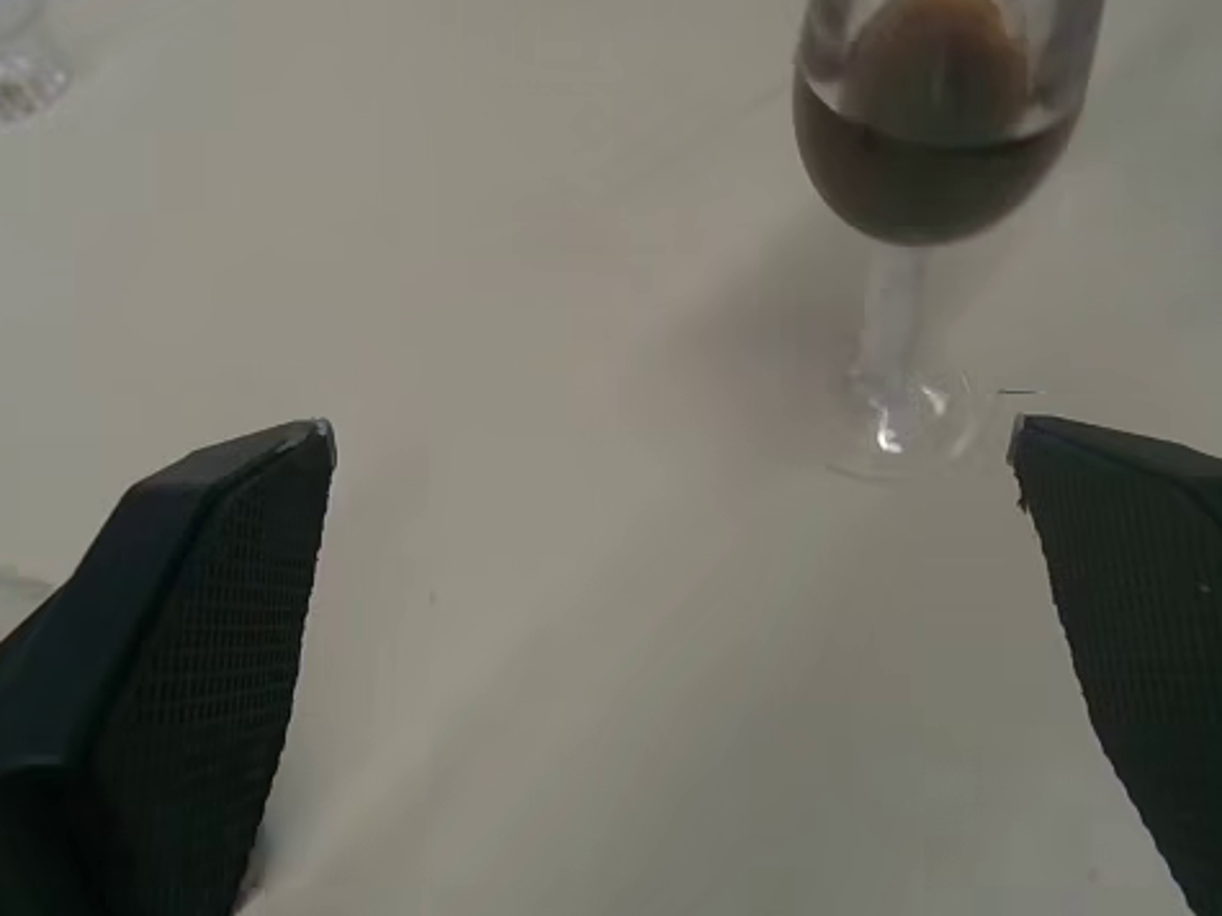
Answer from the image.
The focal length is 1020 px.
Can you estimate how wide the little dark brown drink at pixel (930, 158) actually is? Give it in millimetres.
58 mm.
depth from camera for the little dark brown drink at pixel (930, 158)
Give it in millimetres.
234 mm.
